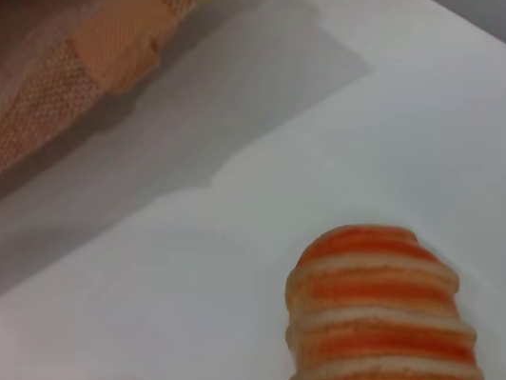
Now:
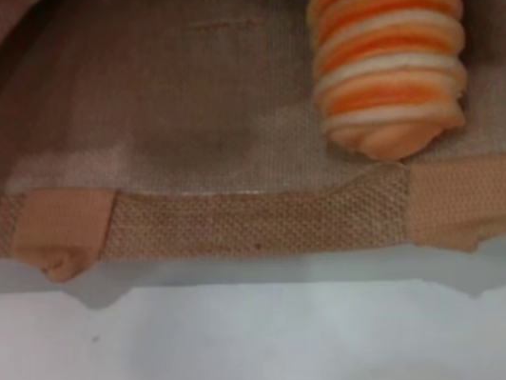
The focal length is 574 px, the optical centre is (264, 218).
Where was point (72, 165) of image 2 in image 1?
out of view
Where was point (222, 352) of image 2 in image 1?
out of view
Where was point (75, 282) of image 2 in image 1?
out of view
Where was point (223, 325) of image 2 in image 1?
out of view
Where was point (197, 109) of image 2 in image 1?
out of view
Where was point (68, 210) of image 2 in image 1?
out of view
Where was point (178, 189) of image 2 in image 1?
out of view
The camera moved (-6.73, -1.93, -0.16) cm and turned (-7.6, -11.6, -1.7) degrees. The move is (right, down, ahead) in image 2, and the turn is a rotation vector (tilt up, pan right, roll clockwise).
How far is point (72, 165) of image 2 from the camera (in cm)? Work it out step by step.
Same point in image 1: out of view, so can't triangulate
Estimated depth ≈ 26.4 cm
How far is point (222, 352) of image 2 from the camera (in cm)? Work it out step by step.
Same point in image 1: out of view, so can't triangulate
Estimated depth ≈ 23.8 cm
